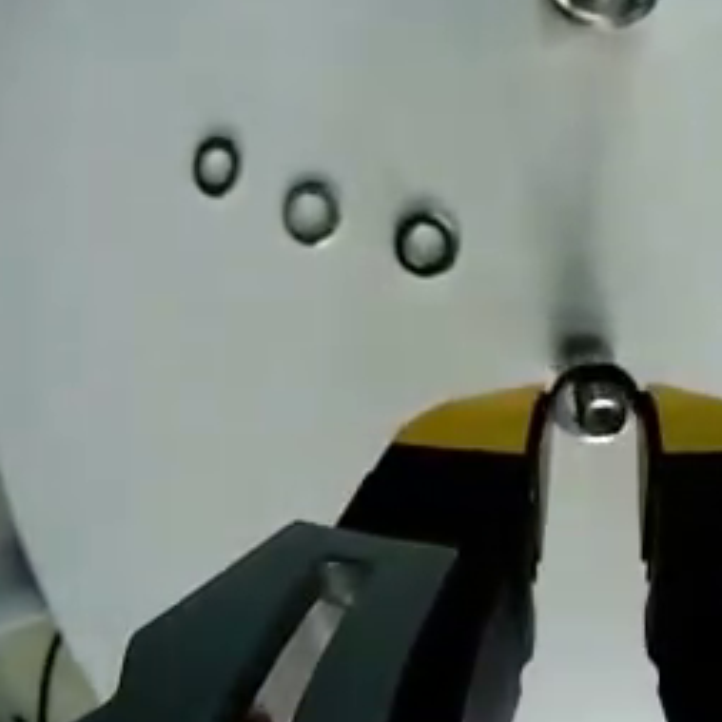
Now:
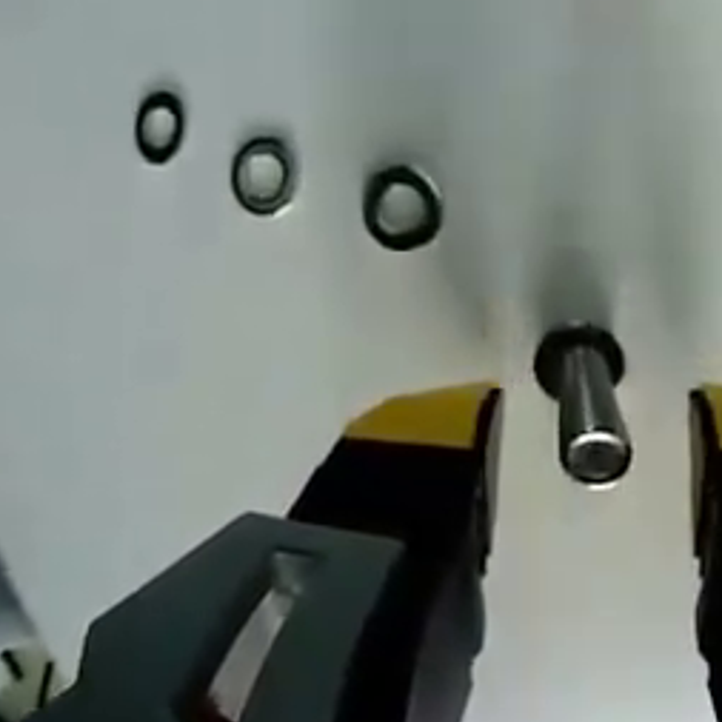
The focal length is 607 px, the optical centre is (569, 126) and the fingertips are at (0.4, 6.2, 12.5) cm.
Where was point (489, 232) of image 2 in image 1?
[498, 267]
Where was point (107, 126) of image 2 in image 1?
[160, 161]
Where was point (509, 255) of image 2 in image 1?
[514, 286]
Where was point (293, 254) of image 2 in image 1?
[332, 281]
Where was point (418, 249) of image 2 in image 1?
[439, 277]
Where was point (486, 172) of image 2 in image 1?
[498, 218]
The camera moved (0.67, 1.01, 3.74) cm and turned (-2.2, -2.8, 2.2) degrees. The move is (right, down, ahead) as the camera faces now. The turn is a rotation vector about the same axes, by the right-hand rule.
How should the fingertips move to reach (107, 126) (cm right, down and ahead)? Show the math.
Same point in image 1: (160, 161)
Lens distortion: too large to triangulate
Depth ≈ 13.7 cm
Right of the camera ≈ -13.3 cm
Down from the camera ≈ 0.0 cm
Offset = (right, down, depth) - fingertips = (-13.3, 0.0, 13.7) - (0.4, 6.2, 12.5) = (-13.7, -6.2, 1.2) cm
Between the fingers? no
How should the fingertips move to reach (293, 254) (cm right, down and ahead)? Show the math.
Same point in image 1: (332, 281)
Lens distortion: significant, but it mostly cancels in the depth
With the camera's turn undone = (332, 281) rotated by (2.2, 2.8, -2.2) degrees = (373, 262)
Disparity in x = 373 - 293 = 80 px
Pixels from centre = 373 - 569 = -196 px
Depth = (focal length * move right - pixels from centre * move ahead) / disparity = (607 * 0.67 - (-196) * 3.74) / 80 = (406.69 - (-733.04)) / 80 = 1139.73 / 80 = 14.2 cm
Right of the camera ≈ -7.1 cm
Down from the camera ≈ 3.3 cm
Offset = (right, down, depth) - fingertips = (-7.1, 3.3, 14.2) - (0.4, 6.2, 12.5) = (-7.5, -2.9, 1.7) cm
Between the fingers? no
